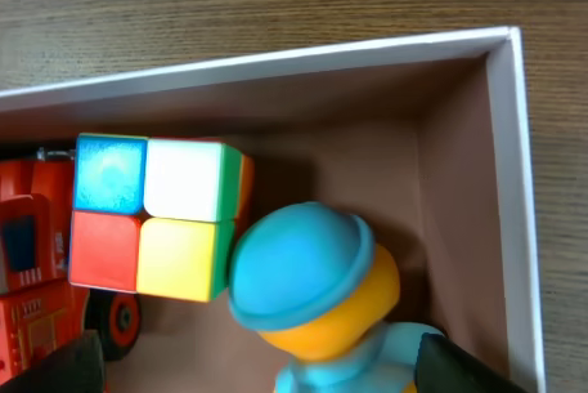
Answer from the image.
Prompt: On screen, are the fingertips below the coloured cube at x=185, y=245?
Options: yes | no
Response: yes

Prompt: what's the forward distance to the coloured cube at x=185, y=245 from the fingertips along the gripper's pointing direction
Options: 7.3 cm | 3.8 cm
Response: 3.8 cm

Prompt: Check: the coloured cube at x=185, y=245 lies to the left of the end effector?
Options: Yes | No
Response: Yes

